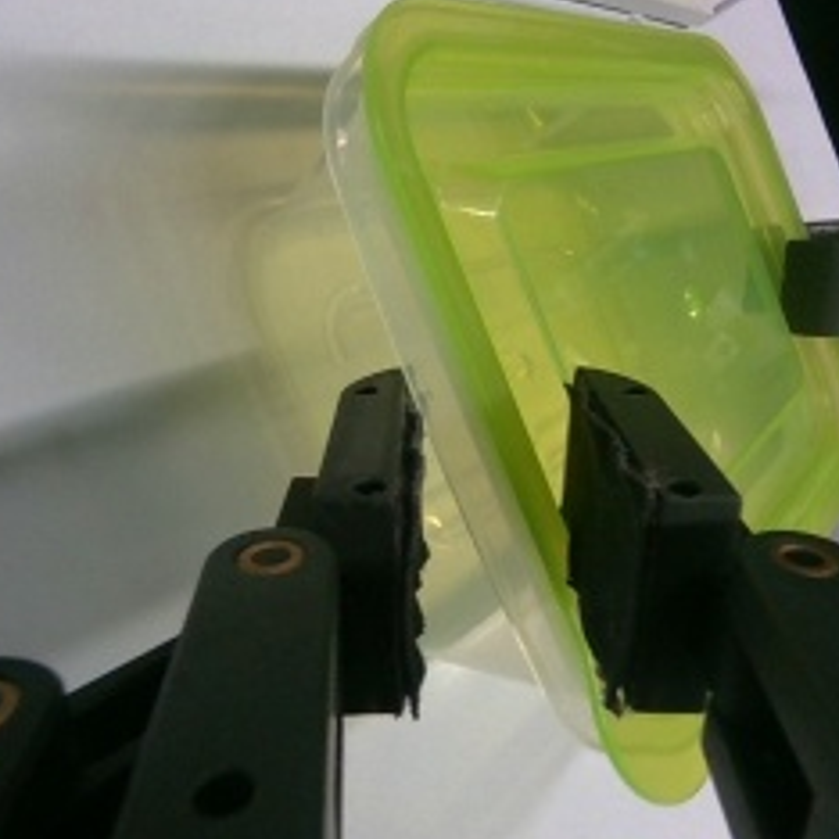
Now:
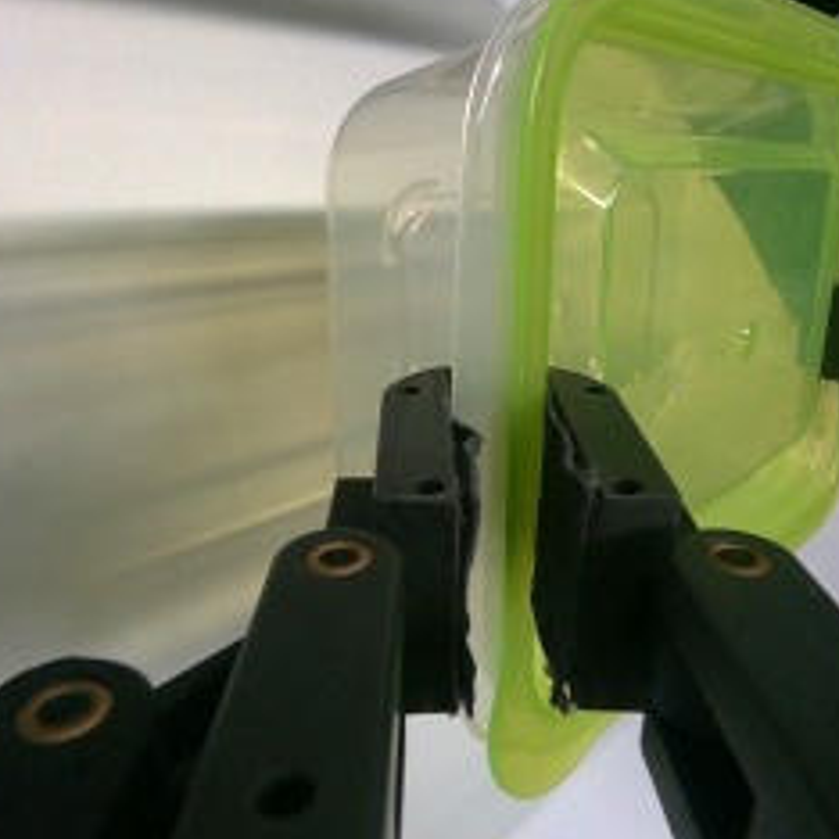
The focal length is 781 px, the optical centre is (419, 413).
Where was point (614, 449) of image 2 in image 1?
on the gripper
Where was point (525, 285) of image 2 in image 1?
moved
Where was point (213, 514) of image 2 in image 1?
[320, 289]
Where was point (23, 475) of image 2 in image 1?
[89, 193]
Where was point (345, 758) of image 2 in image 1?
on the gripper
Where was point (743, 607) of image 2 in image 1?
on the gripper
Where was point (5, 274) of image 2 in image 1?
out of view
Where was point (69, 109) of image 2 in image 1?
out of view
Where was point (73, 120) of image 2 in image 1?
out of view
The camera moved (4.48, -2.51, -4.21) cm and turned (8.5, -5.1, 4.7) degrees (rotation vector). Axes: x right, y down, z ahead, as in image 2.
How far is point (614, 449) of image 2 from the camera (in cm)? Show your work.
Match in image 1: it moves with the camera, so can't triangulate
Estimated depth: about 8.6 cm
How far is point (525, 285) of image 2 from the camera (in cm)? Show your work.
Match in image 1: it moved, so can't triangulate
Estimated depth: about 9.2 cm
